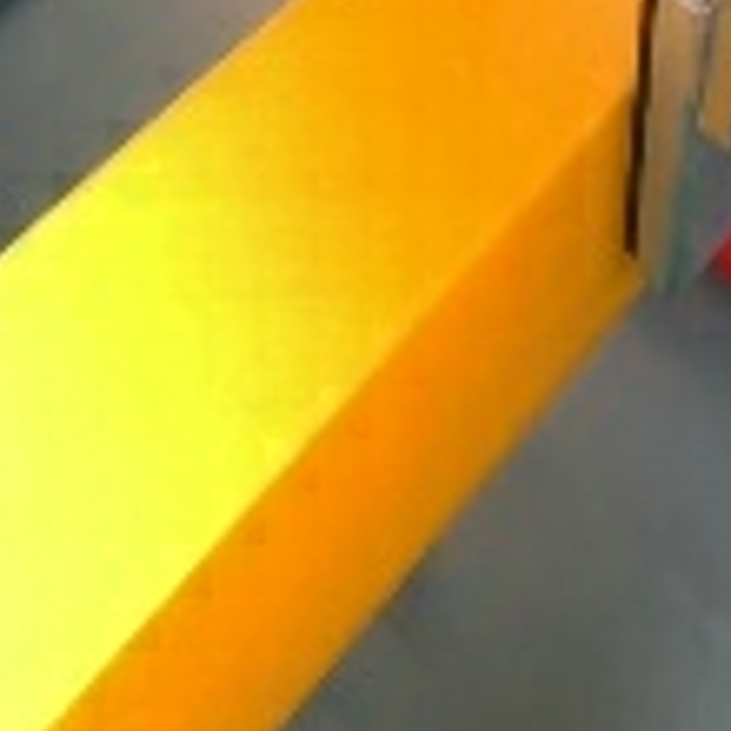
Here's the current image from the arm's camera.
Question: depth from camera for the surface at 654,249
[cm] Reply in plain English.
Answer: 13.4 cm, roughly.

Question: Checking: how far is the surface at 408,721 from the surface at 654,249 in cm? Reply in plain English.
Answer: Close to 22.5 cm.

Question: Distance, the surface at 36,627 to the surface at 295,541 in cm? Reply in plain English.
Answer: Best guess: 2.7 cm.

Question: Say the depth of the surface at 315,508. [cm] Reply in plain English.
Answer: It's 11.5 cm away.

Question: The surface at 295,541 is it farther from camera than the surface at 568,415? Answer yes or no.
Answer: no

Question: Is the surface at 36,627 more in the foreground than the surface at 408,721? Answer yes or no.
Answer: yes

